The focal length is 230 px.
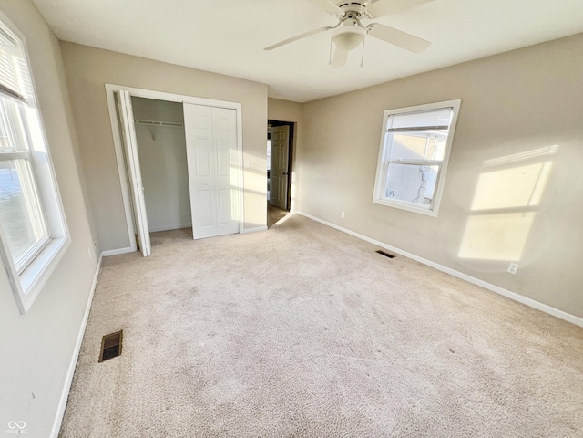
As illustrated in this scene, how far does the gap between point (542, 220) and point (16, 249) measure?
13.5ft

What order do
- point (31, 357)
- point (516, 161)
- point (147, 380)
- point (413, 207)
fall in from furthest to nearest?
point (413, 207) > point (516, 161) > point (147, 380) > point (31, 357)

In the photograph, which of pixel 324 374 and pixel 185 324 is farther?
pixel 185 324

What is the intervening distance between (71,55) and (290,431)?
157 inches

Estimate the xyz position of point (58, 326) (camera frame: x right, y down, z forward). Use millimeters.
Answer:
(-1418, 652, 1397)

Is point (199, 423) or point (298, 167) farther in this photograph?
point (298, 167)

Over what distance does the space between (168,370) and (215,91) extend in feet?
11.2

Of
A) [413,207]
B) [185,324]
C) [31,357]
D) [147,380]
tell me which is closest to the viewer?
[31,357]

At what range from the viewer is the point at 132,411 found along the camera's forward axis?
4.19 feet

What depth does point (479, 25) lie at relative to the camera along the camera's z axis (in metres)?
1.87

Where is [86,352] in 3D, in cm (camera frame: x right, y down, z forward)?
(-146, 95, 164)

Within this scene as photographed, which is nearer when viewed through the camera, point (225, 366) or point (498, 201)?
point (225, 366)

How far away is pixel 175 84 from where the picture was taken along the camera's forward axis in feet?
10.1

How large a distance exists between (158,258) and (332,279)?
7.49 feet

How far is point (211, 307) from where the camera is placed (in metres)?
2.17

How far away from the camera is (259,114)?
3.80 meters

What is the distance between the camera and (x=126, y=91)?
2.61 metres

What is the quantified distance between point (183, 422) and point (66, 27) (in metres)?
3.42

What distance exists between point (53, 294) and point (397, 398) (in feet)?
7.22

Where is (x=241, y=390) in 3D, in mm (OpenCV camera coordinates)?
(-307, 1055, 1416)

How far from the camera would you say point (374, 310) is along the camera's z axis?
86.4 inches

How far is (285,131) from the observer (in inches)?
211

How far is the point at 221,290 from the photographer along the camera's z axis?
2.43 m
